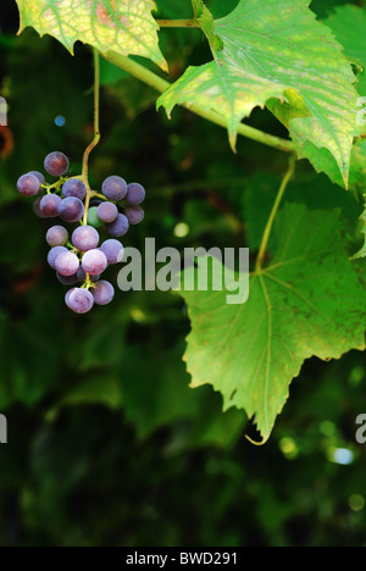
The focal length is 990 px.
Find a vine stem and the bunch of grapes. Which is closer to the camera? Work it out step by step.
Vine stem: pixel (194, 107), depth ≈ 60.5 cm
Bunch of grapes: pixel (86, 236), depth ≈ 52.0 cm
Compare the depths: 52.0 < 60.5
Closer: bunch of grapes
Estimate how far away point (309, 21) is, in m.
0.549
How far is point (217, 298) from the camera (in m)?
0.646
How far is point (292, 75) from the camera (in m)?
0.516
